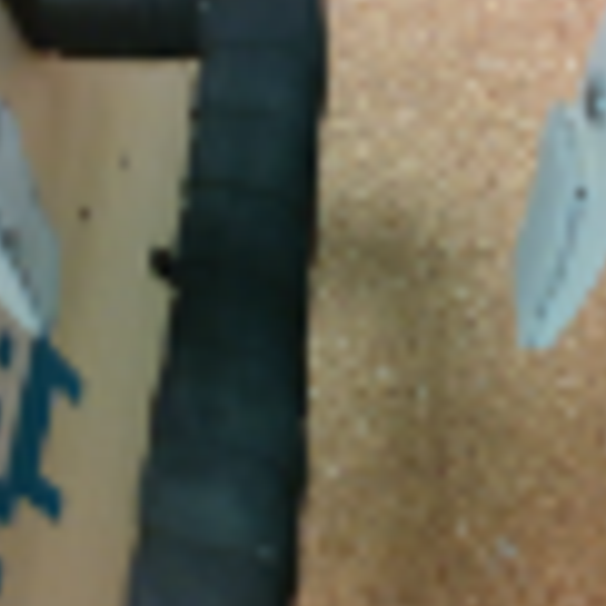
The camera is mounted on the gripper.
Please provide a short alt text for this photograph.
A blurred view between two pale gripper fingers shows a dark band beside a speckled brown surface.
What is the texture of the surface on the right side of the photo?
The surface has a grainy, speckled texture in shades of brown and tan.
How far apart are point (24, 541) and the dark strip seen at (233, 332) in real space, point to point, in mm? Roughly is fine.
88 mm
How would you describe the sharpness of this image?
Blurry and low in resolution.
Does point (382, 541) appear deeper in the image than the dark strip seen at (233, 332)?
Yes
